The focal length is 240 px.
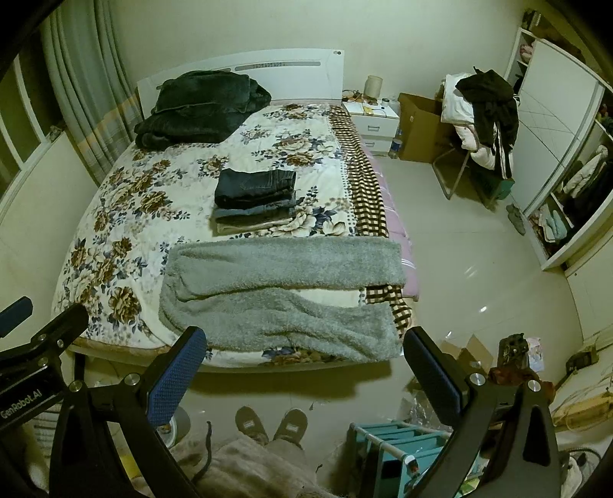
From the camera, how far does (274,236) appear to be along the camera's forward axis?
2.808ft

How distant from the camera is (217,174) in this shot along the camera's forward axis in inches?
41.99

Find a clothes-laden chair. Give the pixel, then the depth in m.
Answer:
(482, 115), 1.080 m

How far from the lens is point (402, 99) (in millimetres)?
1667

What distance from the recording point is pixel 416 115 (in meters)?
1.532

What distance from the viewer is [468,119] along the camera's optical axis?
1.181m

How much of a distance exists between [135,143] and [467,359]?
2583 millimetres

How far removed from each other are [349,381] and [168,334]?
0.843 m

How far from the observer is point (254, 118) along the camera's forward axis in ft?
4.650

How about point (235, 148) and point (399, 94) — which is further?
point (399, 94)

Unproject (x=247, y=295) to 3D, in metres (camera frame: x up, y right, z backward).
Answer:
(-0.119, -0.190, -0.755)

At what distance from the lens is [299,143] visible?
1.218m

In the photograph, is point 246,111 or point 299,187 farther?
point 246,111

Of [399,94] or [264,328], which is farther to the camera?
[399,94]

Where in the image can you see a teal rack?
[398,447]

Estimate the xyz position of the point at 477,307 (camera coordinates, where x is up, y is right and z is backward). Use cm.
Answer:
(-32.8, 115.7, -125.4)

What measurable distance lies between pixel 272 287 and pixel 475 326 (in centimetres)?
131.2

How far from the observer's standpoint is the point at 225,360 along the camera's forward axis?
2.260 ft

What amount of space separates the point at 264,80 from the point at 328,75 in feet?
1.724
